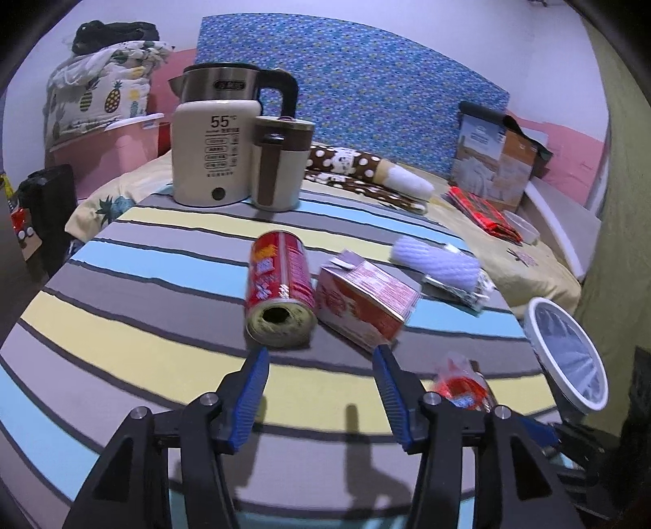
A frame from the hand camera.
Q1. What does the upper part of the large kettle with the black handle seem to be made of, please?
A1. It seems to be made of shiny metal, probably stainless steel.

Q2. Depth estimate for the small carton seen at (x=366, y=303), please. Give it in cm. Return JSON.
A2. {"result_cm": 16.8}

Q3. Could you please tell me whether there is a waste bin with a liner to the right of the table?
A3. Yes, there is a lined bin to the right of the table.

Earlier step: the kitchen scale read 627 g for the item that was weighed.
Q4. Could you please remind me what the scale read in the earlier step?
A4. The scale read 627 g.

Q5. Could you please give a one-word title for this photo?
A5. Tabletop

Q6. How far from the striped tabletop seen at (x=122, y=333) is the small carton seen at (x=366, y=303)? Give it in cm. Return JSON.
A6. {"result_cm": 18.9}

